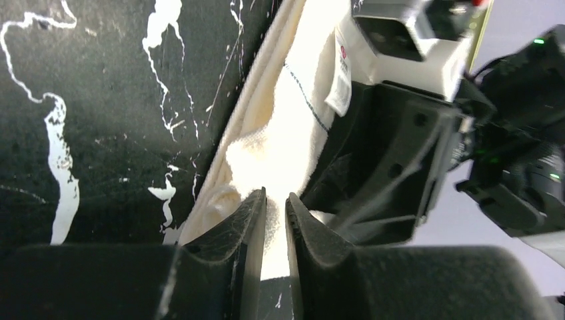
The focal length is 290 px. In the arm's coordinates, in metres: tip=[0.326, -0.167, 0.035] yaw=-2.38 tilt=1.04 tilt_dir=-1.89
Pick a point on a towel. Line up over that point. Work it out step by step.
Towel: at (279, 123)
Going straight down, the gripper lands at: (237, 185)
Offset right in the picture ≈ 0.019 m
Offset up in the picture ≈ 0.033 m
Picture right, in the arm's axes = (cos(yaw), sin(yaw)) = (cos(-2.38), sin(-2.38)) = (-0.724, -0.690)
Picture up, in the arm's axes = (-sin(yaw), cos(yaw)) = (0.690, -0.724)
Move = offset right × picture right + offset up × picture up = 0.019 × (-0.724, -0.690) + 0.033 × (0.690, -0.724) = (0.009, -0.037) m
Goal = tip + move = (0.326, -0.167) + (0.009, -0.037) = (0.335, -0.204) m
Length of the move = √(0.009² + (-0.037)²) = 0.038 m
Lined up before the move (within 0.02 m)? 0.038 ≥ 0.02, so no
